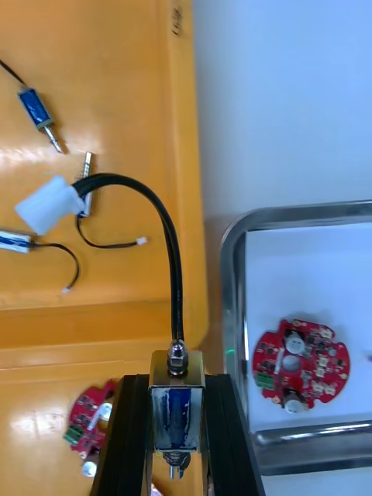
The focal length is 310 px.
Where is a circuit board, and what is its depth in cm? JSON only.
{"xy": [296, 366], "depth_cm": 29.6}
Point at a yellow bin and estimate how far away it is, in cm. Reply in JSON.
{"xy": [129, 87], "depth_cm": 25.1}
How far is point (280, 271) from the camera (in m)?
0.28
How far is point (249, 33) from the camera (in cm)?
25.0
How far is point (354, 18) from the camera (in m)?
0.25
